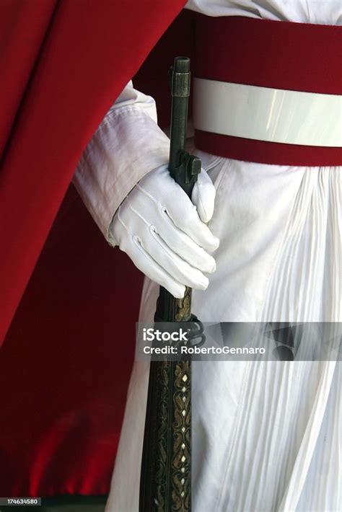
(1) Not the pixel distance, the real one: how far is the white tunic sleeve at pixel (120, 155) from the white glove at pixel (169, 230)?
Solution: around 10.6 centimetres
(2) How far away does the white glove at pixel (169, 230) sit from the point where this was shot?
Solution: around 107.1 centimetres
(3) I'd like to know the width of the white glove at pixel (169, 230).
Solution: around 9.6 centimetres
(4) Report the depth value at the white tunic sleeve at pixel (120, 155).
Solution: around 111.9 centimetres
